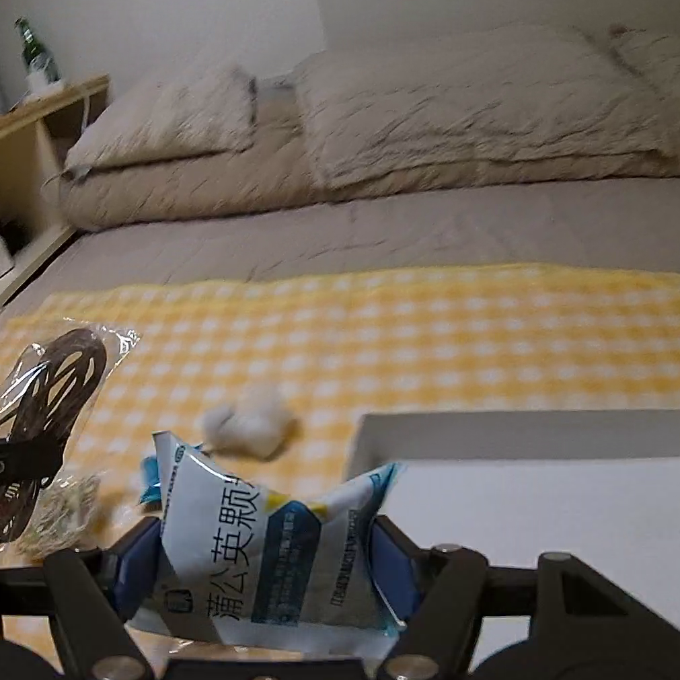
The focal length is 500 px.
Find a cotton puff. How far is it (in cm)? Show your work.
Pixel: (252, 428)
Endpoints: (236, 404), (262, 459)
Size in the image = √((262 − 236)² + (459 − 404)²) = 61 px
True size ≈ 5.1 cm
Distance from the camera = focal length × true size / size in the image = 500 × 5.1 / 61 = 41.8 cm
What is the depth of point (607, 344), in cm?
40.4
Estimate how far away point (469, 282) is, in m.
0.526
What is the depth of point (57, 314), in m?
0.692
